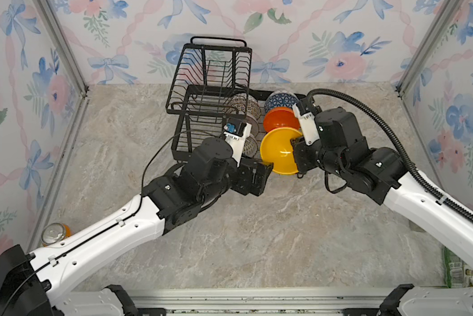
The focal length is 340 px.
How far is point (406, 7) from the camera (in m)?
1.030
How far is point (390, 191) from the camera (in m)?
0.509
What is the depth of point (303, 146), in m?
0.684
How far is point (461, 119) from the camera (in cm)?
97.3
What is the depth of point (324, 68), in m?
1.216
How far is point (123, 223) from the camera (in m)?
0.486
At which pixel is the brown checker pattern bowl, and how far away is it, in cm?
(249, 106), 111.3 cm
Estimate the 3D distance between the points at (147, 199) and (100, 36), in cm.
75.2
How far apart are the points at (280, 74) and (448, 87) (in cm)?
52.8
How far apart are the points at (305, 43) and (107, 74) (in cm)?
71.4
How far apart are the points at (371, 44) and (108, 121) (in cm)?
92.4
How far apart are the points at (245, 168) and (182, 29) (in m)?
0.611
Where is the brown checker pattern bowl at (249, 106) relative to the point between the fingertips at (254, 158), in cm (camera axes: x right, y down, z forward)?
1.6, -13.5, 35.7
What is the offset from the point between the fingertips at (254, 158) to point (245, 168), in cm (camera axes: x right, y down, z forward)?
-2.6, 0.7, -10.7
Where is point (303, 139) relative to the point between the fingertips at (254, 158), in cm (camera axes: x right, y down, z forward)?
9.4, -4.6, -7.3
